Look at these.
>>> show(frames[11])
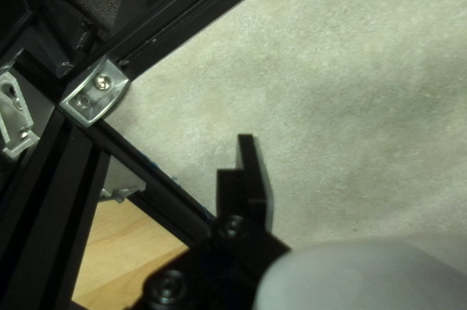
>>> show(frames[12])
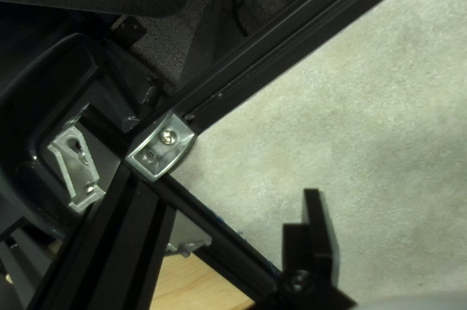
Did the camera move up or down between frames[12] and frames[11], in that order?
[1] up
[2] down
2

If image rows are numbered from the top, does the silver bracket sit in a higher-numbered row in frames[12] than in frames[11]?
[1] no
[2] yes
2

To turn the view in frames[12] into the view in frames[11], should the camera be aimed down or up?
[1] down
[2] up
1

